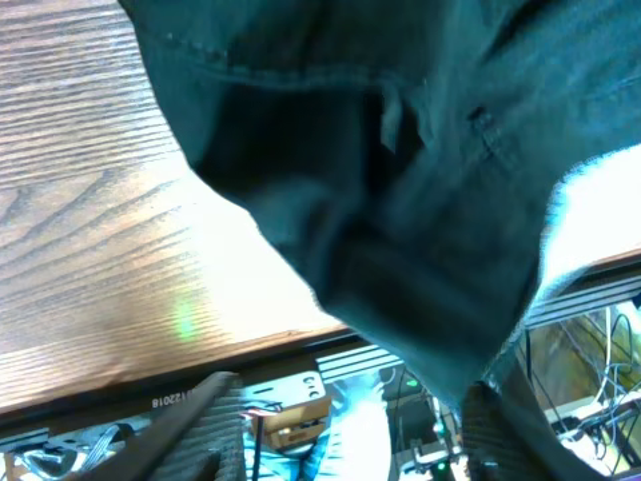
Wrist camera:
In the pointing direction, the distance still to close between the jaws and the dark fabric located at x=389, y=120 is 0.102 m.
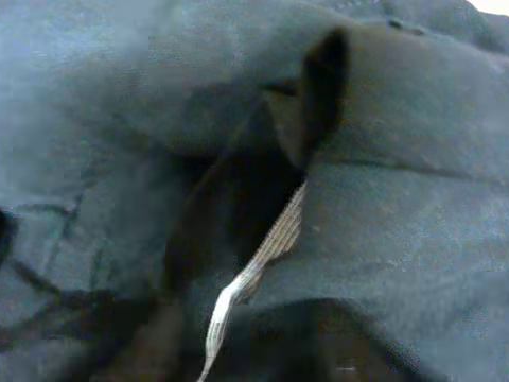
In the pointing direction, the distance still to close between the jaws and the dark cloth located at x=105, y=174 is 0.035 m.
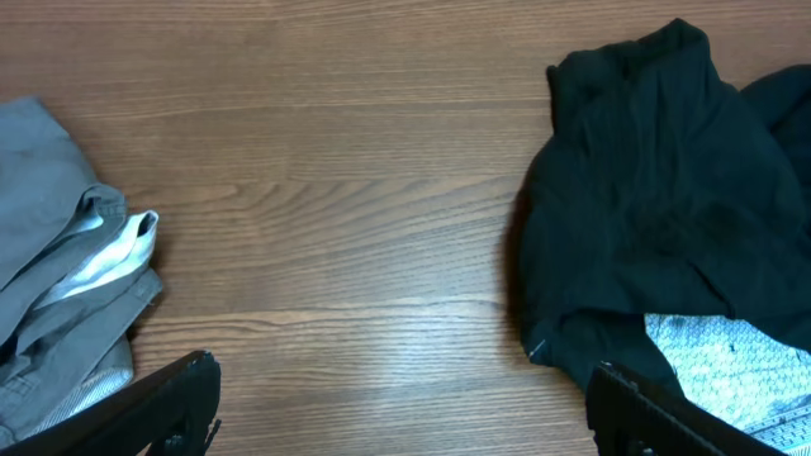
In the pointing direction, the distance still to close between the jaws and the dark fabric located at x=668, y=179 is 0.319 m.
